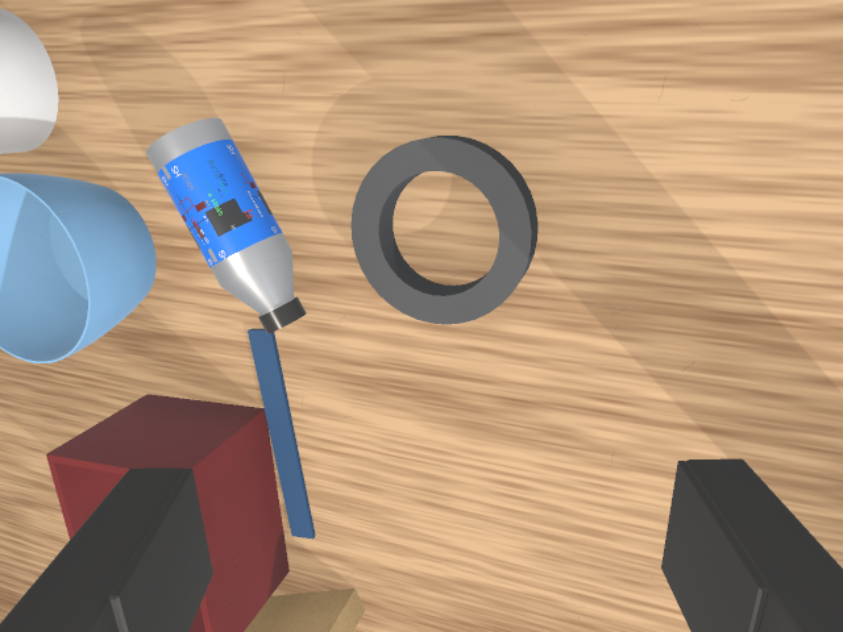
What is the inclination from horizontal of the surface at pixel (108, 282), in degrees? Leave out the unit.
84

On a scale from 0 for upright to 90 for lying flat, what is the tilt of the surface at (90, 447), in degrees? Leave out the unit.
0

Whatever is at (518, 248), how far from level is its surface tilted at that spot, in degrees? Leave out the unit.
0

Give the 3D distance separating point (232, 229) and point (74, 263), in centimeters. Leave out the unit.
19.9

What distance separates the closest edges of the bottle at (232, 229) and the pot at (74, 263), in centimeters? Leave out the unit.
5.4

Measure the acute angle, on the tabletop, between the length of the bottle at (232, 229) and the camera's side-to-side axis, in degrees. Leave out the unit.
62

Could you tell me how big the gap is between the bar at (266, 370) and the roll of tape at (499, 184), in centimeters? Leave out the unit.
10.3

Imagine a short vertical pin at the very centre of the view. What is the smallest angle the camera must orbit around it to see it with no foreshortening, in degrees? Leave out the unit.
63

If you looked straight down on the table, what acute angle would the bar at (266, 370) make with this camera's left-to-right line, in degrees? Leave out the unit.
83

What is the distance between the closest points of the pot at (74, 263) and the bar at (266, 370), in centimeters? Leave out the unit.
8.5

